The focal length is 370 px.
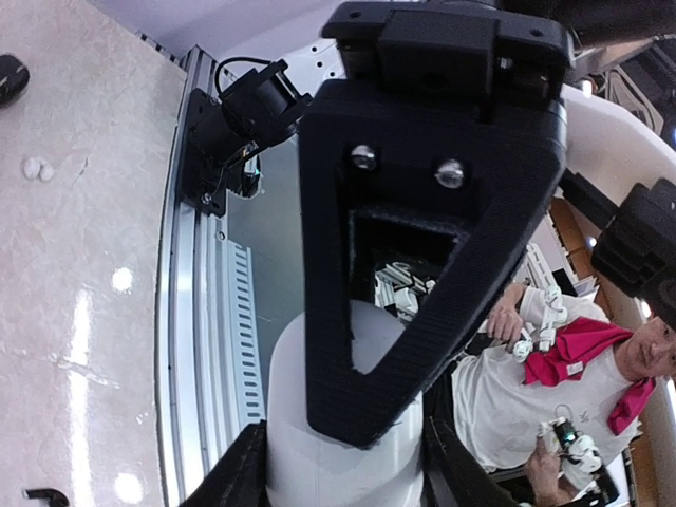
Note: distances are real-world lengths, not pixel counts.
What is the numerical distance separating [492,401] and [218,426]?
2.581 feet

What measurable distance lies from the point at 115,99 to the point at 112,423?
0.329 m

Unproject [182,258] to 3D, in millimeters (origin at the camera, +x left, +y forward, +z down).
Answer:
(160, 358, 4)

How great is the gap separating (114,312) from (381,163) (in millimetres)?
276

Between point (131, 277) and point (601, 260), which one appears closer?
point (601, 260)

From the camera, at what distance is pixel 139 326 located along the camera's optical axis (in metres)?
0.285

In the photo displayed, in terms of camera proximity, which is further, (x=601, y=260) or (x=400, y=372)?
(x=601, y=260)

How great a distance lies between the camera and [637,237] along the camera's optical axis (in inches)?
3.18

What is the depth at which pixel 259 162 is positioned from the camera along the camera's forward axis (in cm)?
54.4

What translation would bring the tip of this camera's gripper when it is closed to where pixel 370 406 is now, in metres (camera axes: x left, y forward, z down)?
(-0.005, -0.020, -0.019)

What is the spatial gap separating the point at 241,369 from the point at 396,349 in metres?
0.327

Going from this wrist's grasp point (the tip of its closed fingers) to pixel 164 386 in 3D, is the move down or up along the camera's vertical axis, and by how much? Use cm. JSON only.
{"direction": "down", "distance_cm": 6.2}

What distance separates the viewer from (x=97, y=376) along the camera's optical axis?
0.761 ft

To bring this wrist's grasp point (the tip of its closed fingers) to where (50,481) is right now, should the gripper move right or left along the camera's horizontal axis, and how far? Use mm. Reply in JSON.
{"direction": "left", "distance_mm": 193}

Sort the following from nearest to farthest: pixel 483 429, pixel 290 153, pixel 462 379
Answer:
pixel 290 153 → pixel 483 429 → pixel 462 379

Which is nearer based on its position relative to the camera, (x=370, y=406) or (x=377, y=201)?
(x=370, y=406)

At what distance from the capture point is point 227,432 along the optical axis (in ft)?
1.033

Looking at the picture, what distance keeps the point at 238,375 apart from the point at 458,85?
13.80 inches

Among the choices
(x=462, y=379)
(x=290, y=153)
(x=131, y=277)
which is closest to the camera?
(x=131, y=277)

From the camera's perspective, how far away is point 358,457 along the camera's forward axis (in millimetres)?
78

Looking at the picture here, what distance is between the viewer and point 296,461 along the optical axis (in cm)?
7.9

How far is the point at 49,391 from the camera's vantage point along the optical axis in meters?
0.192

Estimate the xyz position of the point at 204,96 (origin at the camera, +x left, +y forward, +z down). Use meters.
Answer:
(0.192, 0.477, -0.225)

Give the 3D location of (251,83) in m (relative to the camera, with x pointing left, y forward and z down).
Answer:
(0.090, 0.353, -0.177)

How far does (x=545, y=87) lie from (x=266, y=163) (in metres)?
0.534

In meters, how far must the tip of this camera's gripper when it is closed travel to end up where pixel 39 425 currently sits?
0.227

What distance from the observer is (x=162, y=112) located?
1.317 feet
